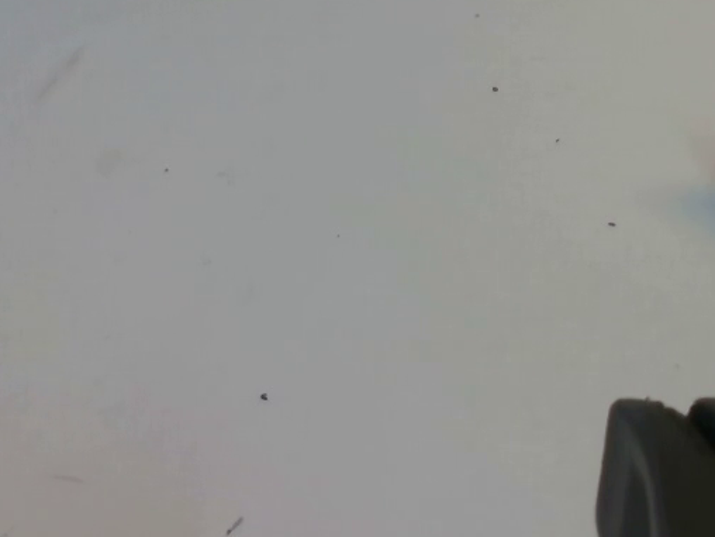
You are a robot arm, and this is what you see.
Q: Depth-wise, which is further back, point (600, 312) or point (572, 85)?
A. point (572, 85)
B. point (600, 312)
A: A
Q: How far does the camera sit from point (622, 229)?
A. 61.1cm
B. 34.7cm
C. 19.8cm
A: B
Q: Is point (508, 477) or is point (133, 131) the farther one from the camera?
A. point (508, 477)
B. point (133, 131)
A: B
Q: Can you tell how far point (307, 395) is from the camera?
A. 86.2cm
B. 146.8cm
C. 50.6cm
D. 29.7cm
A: D
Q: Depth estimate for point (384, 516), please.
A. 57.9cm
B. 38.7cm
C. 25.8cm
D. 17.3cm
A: C
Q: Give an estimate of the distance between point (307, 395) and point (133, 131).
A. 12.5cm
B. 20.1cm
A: B
